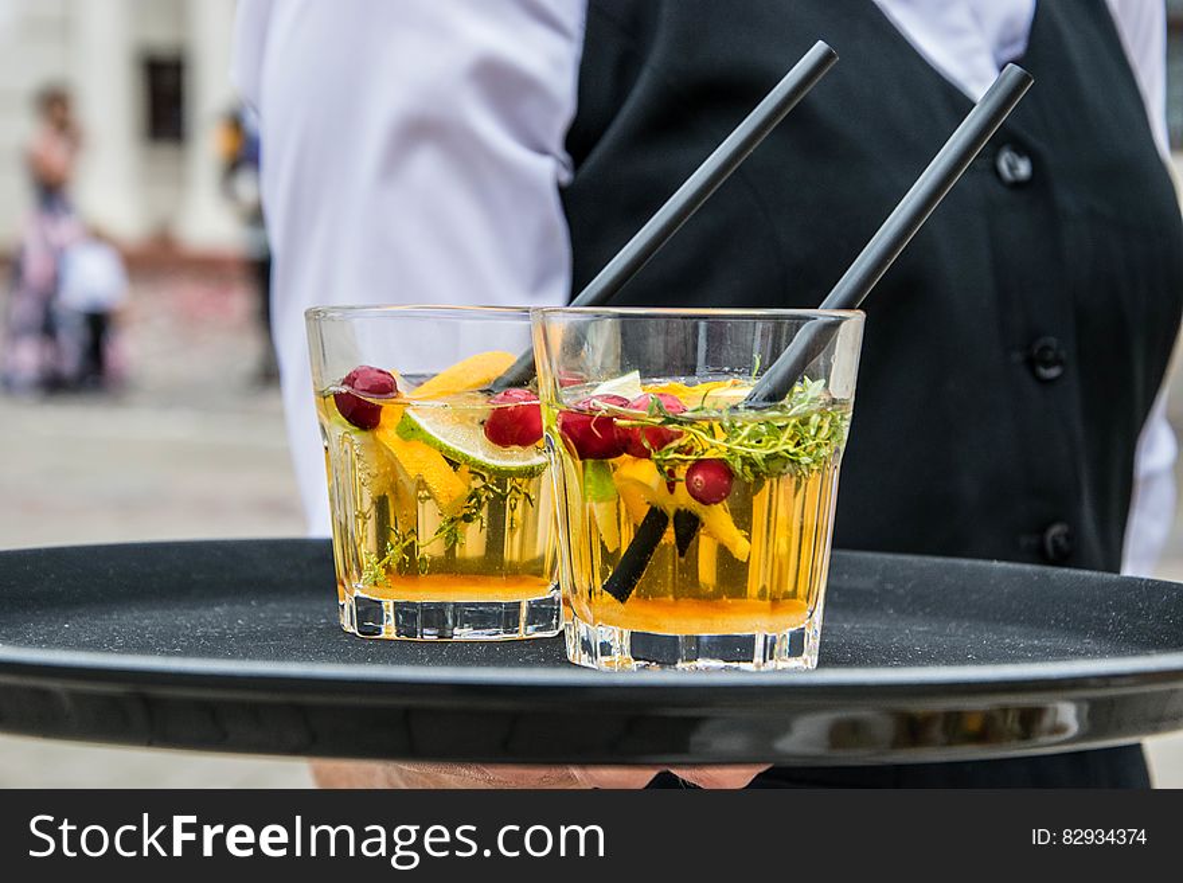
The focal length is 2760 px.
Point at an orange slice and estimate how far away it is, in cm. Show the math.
Location: (465, 375)
Endpoints: (408, 397), (516, 356)
Size in the image = √((516 - 408)² + (397 - 356)²) = 116 px
Actual size ≈ 3.3 cm
Depth = focal length · actual size / size in the image = 2760 · 3.3 / 116 = 78.5 cm
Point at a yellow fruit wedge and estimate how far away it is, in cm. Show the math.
Location: (656, 493)
Endpoints: (615, 471), (750, 546)
Size in the image = √((750 - 615)² + (546 - 471)²) = 154 px
Actual size ≈ 4.1 cm
Depth = focal length · actual size / size in the image = 2760 · 4.1 / 154 = 73.5 cm
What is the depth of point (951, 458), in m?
0.95
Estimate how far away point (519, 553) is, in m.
0.78
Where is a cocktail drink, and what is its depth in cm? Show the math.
Location: (694, 484)
Endpoints: (675, 312), (710, 667)
Size in the image = √((710 - 675)² + (667 - 312)²) = 357 px
Actual size ≈ 9.4 cm
Depth = focal length · actual size / size in the image = 2760 · 9.4 / 357 = 72.7 cm
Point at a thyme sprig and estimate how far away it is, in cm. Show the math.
Location: (754, 434)
Endpoints: (620, 424), (846, 429)
Size in the image = √((846 - 620)² + (429 - 424)²) = 226 px
Actual size ≈ 6.0 cm
Depth = focal length · actual size / size in the image = 2760 · 6.0 / 226 = 73.3 cm
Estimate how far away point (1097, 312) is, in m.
0.97
